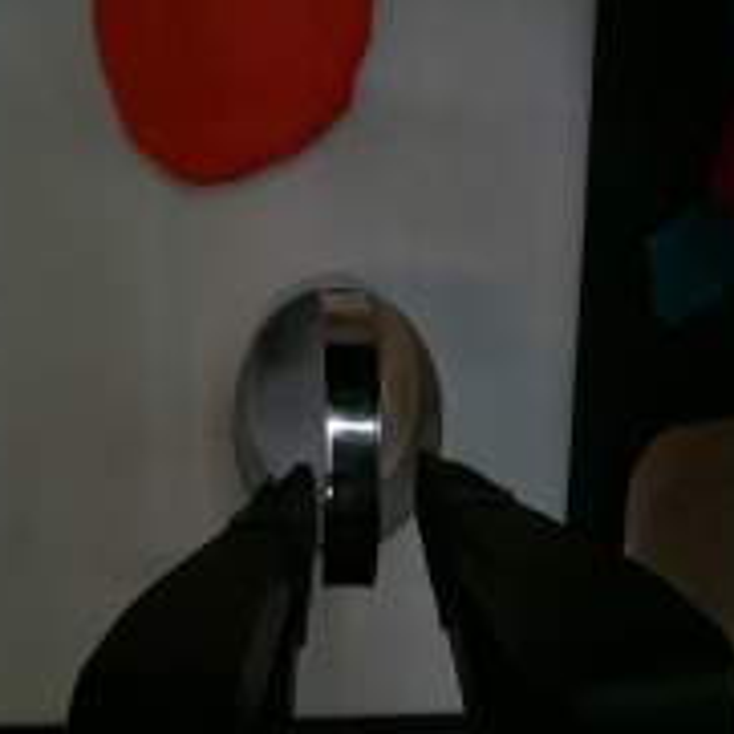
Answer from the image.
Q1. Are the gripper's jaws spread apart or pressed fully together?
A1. The jaws are spread apart, with a gap between them.

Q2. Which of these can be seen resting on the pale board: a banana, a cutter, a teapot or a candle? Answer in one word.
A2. Cutter

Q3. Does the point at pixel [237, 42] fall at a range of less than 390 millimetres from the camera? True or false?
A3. true

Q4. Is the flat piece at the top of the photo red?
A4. Yes, the flat piece at the top is red.

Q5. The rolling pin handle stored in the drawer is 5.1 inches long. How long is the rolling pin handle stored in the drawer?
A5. 5.1 inches

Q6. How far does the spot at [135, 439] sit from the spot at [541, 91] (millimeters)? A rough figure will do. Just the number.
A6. 147

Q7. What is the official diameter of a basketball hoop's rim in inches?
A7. 18 inches

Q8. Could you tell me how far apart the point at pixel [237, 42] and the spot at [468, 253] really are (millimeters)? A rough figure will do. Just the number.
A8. 82

